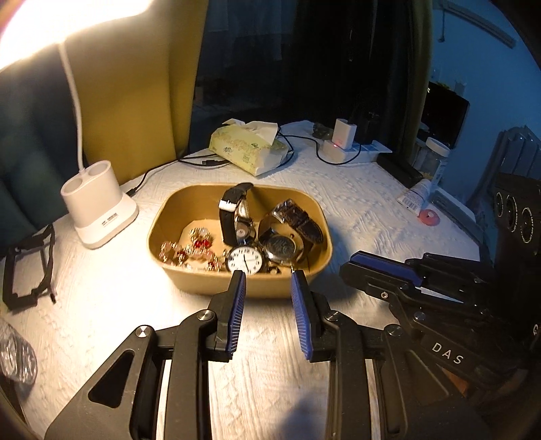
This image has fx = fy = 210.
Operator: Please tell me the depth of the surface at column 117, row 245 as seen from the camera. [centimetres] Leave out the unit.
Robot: 21.6
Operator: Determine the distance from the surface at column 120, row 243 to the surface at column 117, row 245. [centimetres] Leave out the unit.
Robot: 0.4
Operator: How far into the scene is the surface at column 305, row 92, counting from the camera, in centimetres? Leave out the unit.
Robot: 84.2
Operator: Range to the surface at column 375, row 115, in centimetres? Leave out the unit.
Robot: 40.9
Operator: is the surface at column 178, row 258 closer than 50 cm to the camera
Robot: Yes
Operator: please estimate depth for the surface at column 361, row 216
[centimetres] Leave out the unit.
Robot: 29.2
